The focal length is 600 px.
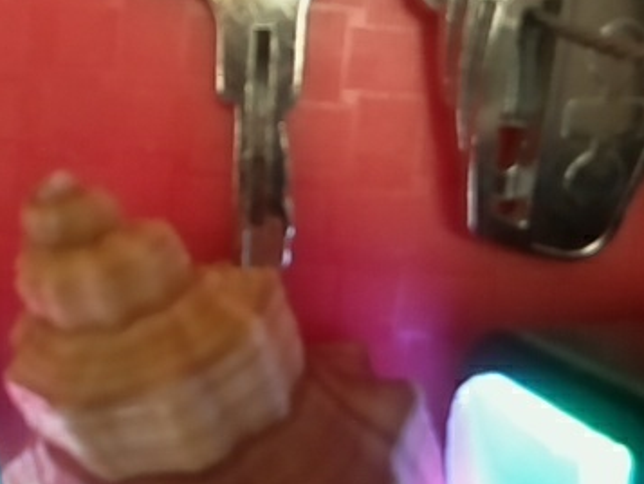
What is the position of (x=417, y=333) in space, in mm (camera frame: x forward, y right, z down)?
(66, 10, 10)

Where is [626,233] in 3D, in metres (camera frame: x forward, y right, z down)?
(0.067, 0.032, -0.001)

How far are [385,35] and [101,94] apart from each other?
0.097ft

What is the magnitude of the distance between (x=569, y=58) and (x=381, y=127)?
0.060ft

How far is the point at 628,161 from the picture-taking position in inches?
2.38

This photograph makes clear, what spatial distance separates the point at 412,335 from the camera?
66mm

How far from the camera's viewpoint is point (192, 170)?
0.198 ft

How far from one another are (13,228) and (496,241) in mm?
50

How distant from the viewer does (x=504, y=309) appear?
0.219ft

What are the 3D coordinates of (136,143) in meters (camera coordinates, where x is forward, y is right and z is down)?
(0.059, -0.019, -0.010)

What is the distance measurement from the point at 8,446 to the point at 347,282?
0.042 m

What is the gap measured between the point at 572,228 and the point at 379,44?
0.026 metres

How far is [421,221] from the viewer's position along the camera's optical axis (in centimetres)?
6.4

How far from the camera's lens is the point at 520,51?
0.185 feet

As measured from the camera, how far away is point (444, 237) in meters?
0.065

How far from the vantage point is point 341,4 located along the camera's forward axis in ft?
0.195

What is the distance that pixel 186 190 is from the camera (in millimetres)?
61
